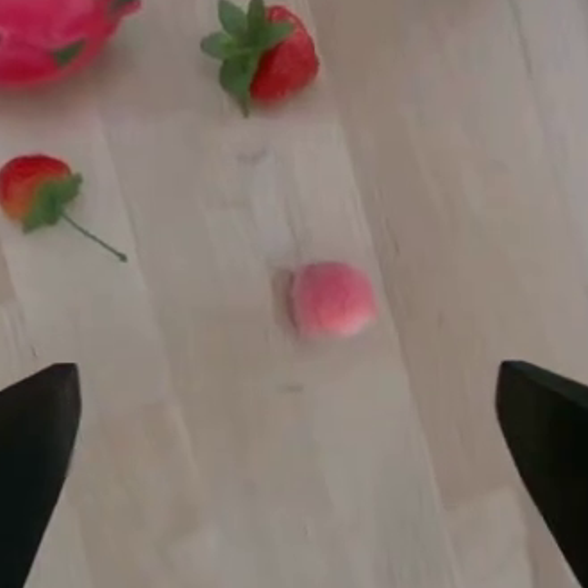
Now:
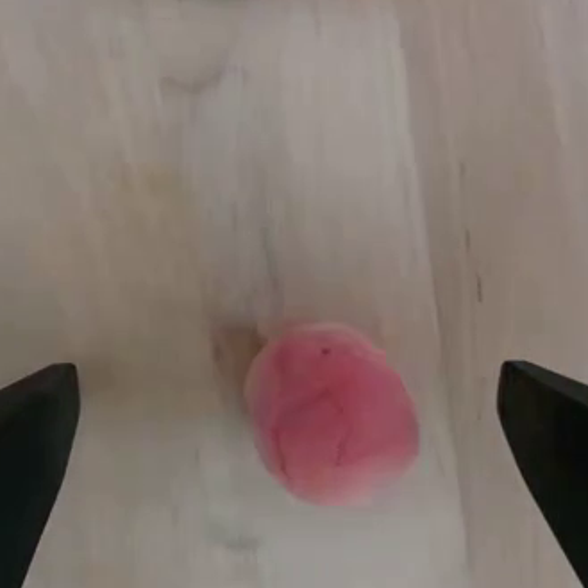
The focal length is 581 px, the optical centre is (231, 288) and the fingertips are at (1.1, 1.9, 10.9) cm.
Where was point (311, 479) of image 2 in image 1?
[332, 321]
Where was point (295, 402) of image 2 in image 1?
[319, 289]
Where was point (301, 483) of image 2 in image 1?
[327, 324]
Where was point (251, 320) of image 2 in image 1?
[287, 266]
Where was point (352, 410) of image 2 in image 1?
[345, 286]
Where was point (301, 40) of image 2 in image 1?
[299, 136]
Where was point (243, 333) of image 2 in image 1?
[285, 272]
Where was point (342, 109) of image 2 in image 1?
[321, 167]
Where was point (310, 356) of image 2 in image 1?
[322, 269]
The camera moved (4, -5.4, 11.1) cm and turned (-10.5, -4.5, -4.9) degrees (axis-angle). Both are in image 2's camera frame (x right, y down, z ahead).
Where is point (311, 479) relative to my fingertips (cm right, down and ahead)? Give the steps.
Same point in image 1: (332, 321)
Lens distortion: small
Without the rotation = (332, 321) rotated by (10.5, 4.5, 4.9) degrees = (382, 225)
Disparity in y = 225 - 479 = -254 px
Pixels from centre = 225 - 288 = -63 px
Depth = (focal length * move down - pixels from centre * move ahead) / disparity = (581 * (-5.4) - (-63) * 11.1) / (-254) = (-3137.4 - (-699.3)) / (-254) = -2438.1 / (-254) = 9.6 cm
Right of the camera = (x - centre x) * depth / focal length = (311 - 231) * 9.6 / 581 = 1.3 cm
Down from the camera = (y - centre y) * depth / focal length = (479 - 288) * 9.6 / 581 = 3.2 cm
From the fingertips = (right, down, depth) - fingertips = (1.3, 3.2, 9.6) - (1.1, 1.9, 10.9) = (0.2, 1.3, -1.3) cm
Between the fingers? yes
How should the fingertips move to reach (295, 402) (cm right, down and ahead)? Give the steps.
Same point in image 1: (319, 289)
Lens distortion: small
Without the rotation = (319, 289) rotated by (10.5, 4.5, 4.9) degrees = (372, 190)
Disparity in y = 190 - 402 = -212 px
Pixels from centre = 190 - 288 = -98 px
Depth = (focal length * move down - pixels from centre * move ahead) / disparity = (581 * (-5.4) - (-98) * 11.1) / (-212) = (-3137.4 - (-1087.8)) / (-212) = -2049.6 / (-212) = 9.7 cm
Right of the camera = (x - centre x) * depth / focal length = (295 - 231) * 9.7 / 581 = 1.1 cm
Down from the camera = (y - centre y) * depth / focal length = (402 - 288) * 9.7 / 581 = 1.9 cm
From the fingertips = (right, down, depth) - fingertips = (1.1, 1.9, 9.7) - (1.1, 1.9, 10.9) = (0.0, 0.0, -1.2) cm
Between the fingers? yes
